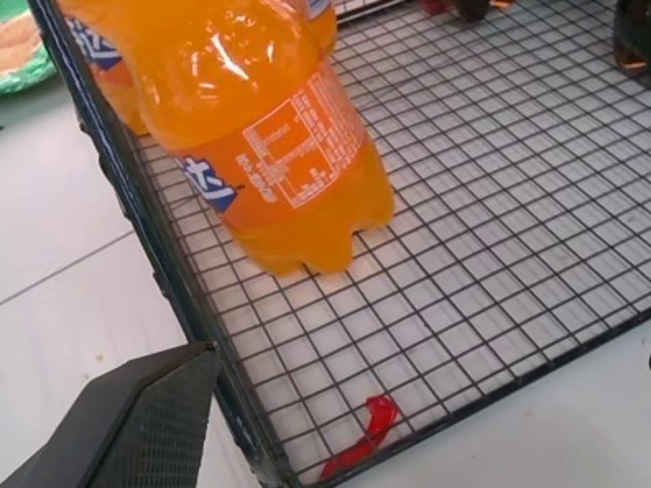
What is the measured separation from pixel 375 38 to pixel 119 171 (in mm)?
279

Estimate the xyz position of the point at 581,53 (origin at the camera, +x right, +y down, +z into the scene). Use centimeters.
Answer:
(13.1, -9.8, 33.1)

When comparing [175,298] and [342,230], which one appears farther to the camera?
[342,230]

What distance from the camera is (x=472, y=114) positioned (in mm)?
309

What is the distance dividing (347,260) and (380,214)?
0.070 feet

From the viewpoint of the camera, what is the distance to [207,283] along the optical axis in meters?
0.262

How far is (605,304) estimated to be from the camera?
216mm

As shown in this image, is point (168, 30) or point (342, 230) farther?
point (342, 230)

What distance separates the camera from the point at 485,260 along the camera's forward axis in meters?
0.243

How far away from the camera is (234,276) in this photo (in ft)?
0.859

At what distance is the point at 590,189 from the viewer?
258mm

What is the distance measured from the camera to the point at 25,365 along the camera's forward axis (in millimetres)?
247

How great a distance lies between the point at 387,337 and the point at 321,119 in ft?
0.254

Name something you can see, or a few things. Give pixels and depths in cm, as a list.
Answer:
- orange-drink bottle (230,91): 19.6 cm

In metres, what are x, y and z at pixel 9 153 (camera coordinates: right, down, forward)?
(-0.160, -0.045, 0.346)

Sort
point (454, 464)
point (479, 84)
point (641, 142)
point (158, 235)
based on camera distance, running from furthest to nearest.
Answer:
point (479, 84), point (641, 142), point (454, 464), point (158, 235)

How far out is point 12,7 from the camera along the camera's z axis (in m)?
0.425
